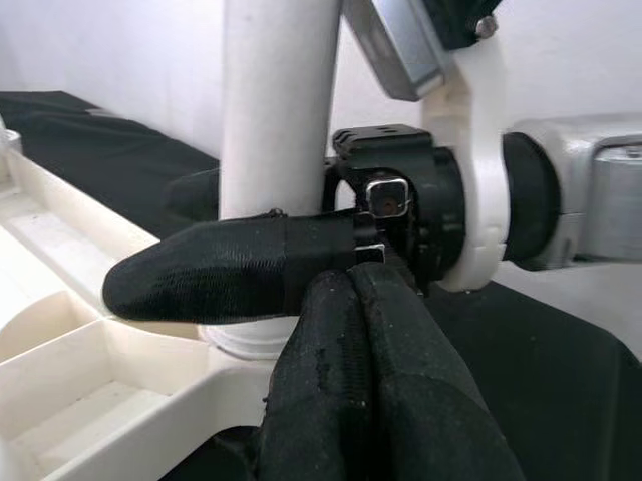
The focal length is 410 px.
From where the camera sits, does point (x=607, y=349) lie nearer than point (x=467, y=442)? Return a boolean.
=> False
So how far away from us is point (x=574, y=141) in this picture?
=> 117 millimeters.
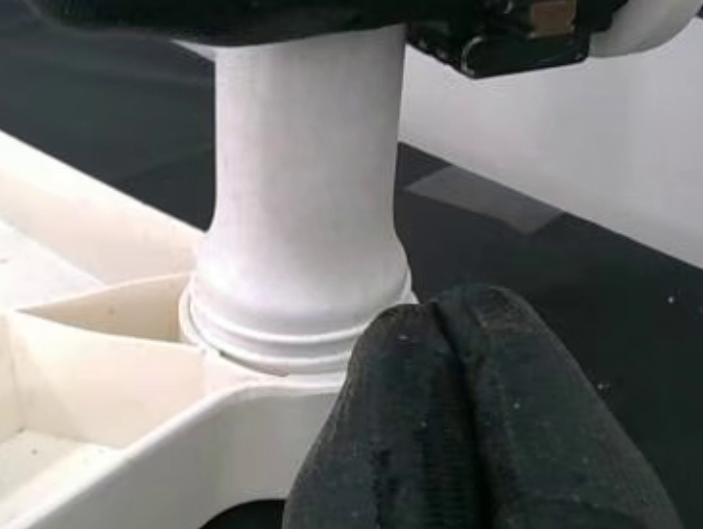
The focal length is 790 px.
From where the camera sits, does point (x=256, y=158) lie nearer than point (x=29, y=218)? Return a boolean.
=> True
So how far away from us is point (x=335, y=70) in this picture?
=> 153 millimeters.
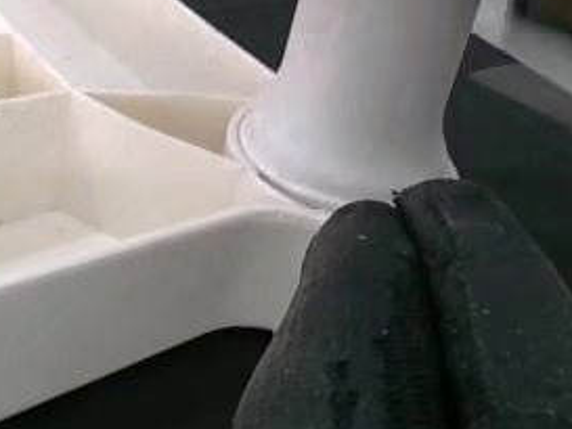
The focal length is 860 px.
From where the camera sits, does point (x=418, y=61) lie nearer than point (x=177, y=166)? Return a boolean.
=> True
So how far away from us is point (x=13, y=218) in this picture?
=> 234 millimeters.
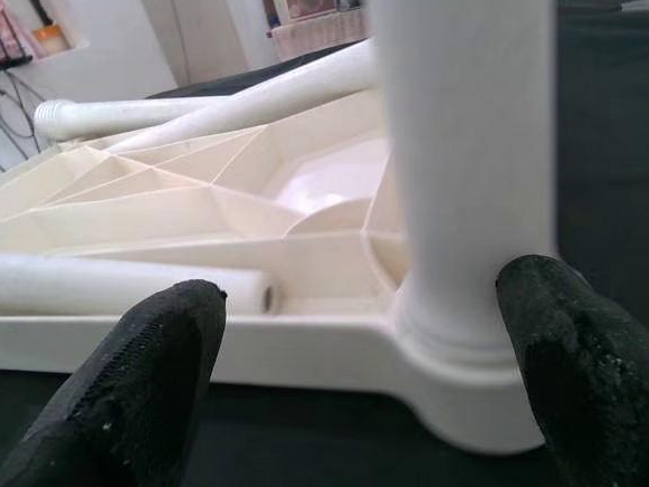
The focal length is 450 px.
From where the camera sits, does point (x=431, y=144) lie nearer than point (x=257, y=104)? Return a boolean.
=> True
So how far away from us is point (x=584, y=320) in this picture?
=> 69 millimeters.
